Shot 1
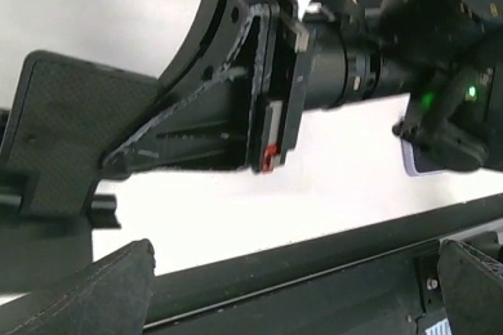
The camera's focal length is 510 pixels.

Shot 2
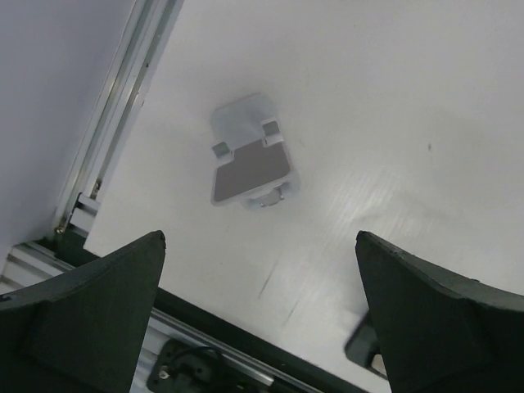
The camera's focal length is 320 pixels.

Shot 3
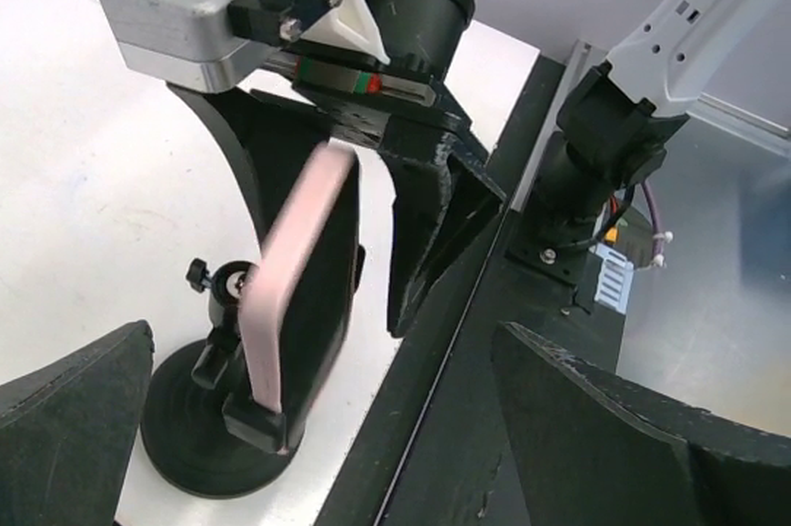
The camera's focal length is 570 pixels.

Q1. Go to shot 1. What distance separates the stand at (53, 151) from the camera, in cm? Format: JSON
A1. {"result_cm": 25.9}

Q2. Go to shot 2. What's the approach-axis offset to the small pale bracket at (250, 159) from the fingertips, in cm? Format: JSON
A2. {"result_cm": 11.9}

